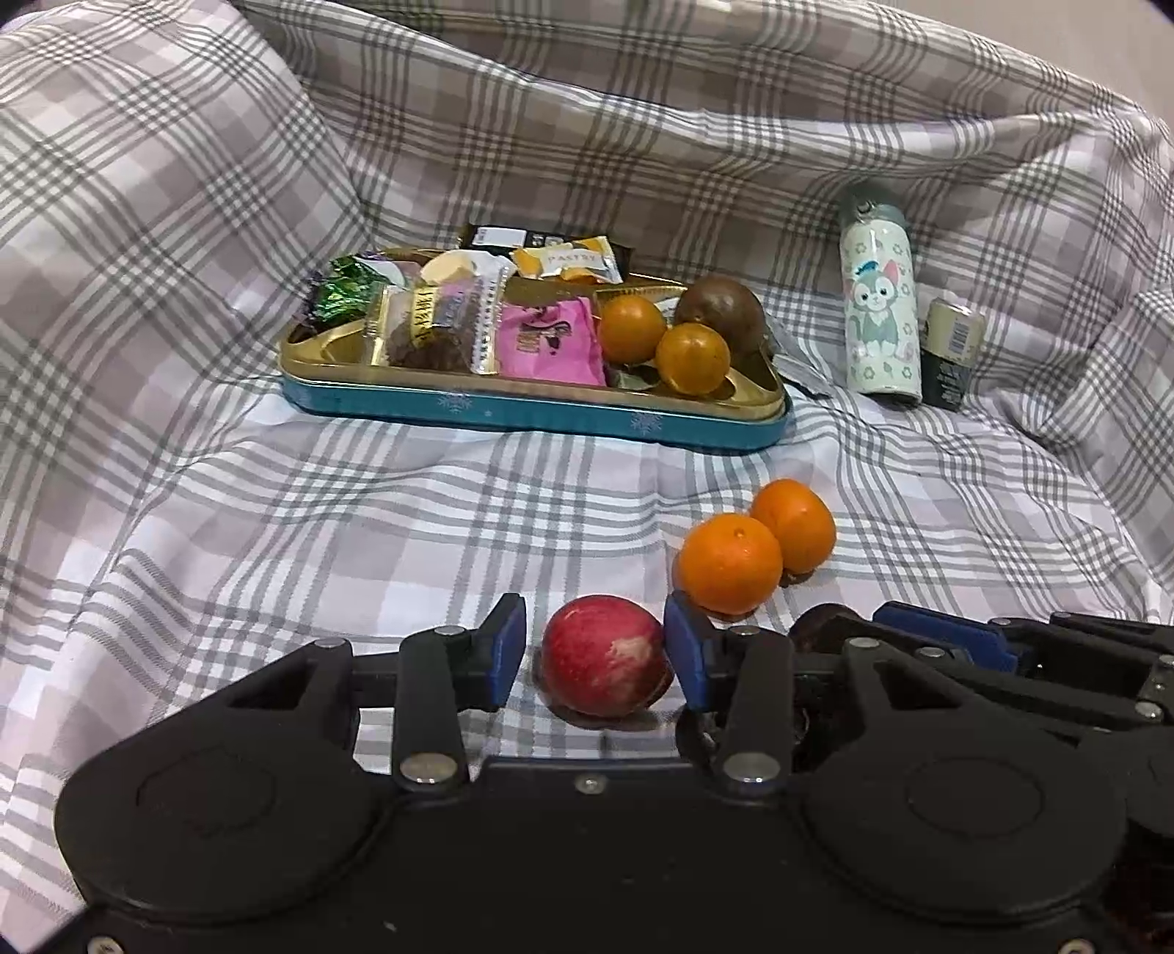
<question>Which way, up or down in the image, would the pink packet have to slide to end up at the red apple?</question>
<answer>down</answer>
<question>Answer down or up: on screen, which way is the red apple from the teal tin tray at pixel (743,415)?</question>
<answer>down</answer>
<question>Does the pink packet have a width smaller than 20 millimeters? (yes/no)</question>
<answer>No</answer>
